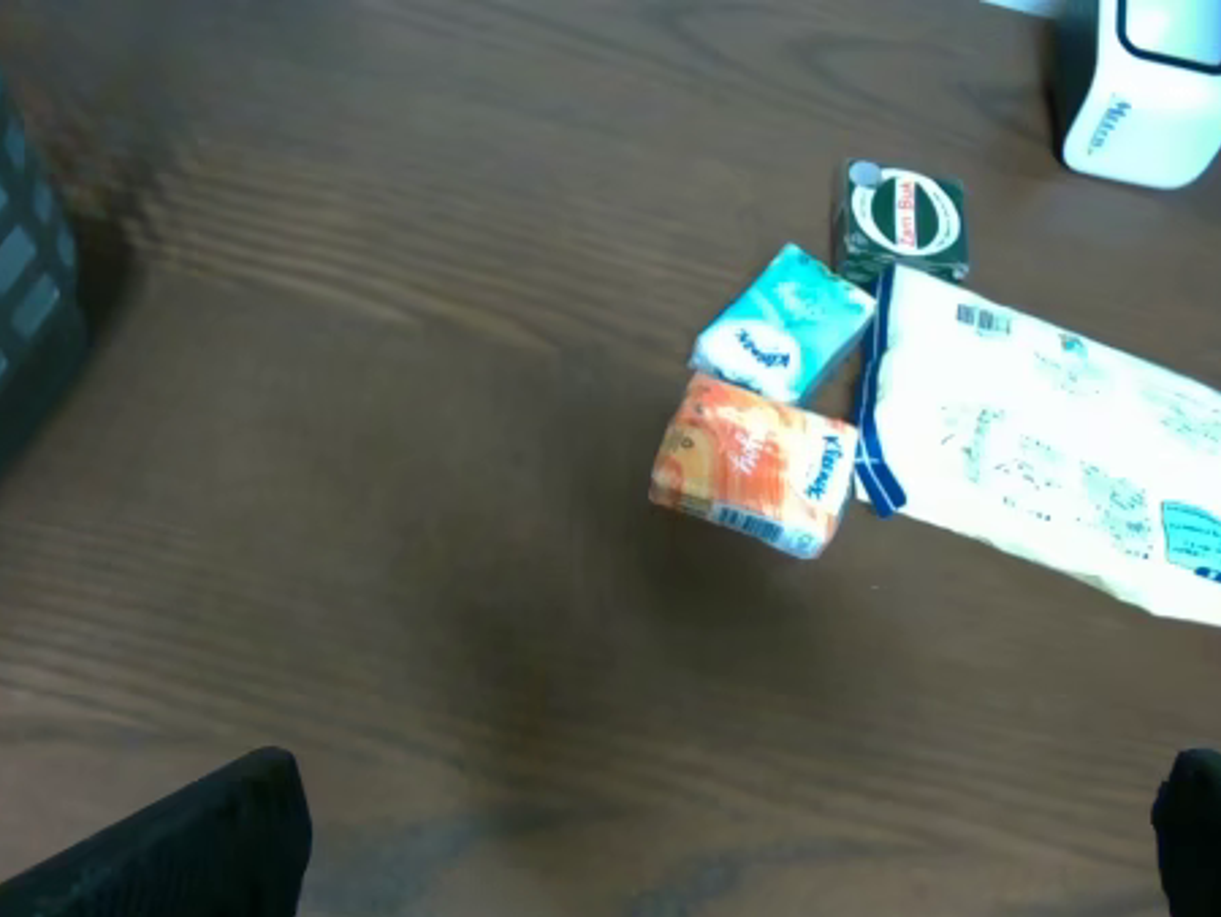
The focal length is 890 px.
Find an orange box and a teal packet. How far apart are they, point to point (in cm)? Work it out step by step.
Orange box: at (752, 465), depth ≈ 34.5 cm
Teal packet: at (788, 329), depth ≈ 37.3 cm
Difference across the image ≈ 6.0 cm
Depth difference = 37.3 - 34.5 = 2.8 cm
Distance = √(difference across the image² + depth difference²) = √(6.0² + 2.8²) = 6.6 cm
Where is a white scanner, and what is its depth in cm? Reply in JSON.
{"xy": [1149, 52], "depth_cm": 46.5}
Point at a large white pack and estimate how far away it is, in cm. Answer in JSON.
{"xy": [1054, 449], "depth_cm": 36.1}
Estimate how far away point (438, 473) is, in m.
0.348
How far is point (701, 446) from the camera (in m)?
0.344
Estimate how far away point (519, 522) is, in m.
0.346
